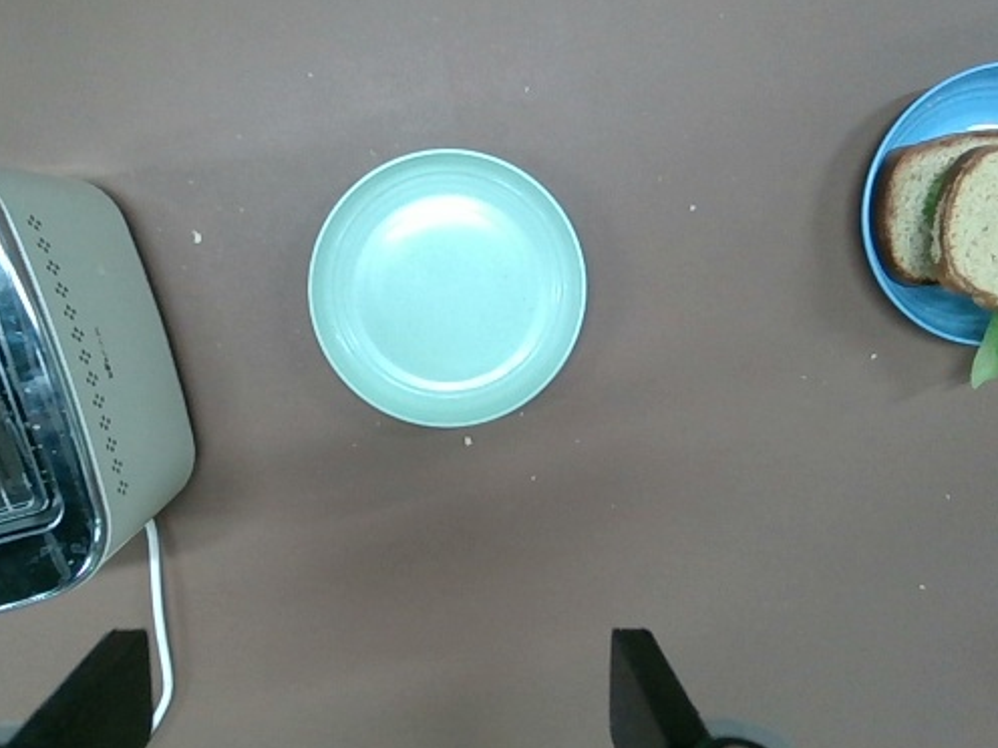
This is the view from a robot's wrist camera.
From the image, the width of the blue plate near <447, 266> is estimated at 0.20m.
